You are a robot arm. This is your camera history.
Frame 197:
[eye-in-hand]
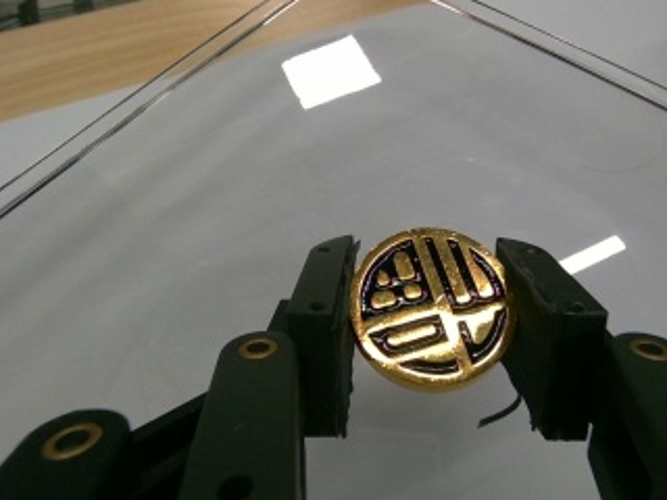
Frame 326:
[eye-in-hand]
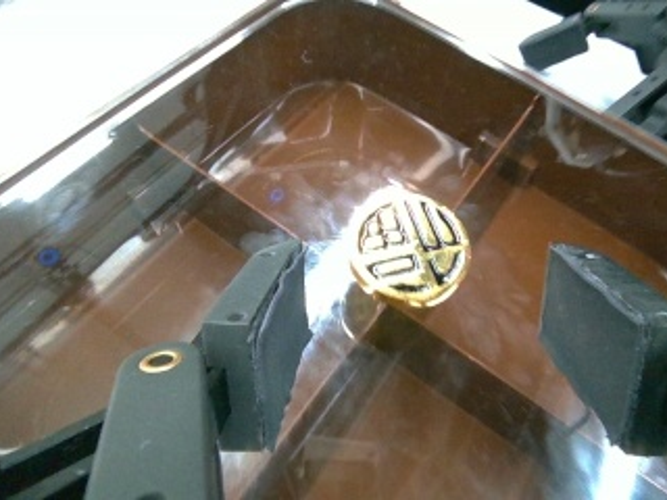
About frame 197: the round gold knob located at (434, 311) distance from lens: 8.9 cm
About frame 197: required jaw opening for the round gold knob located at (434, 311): 3.1 cm
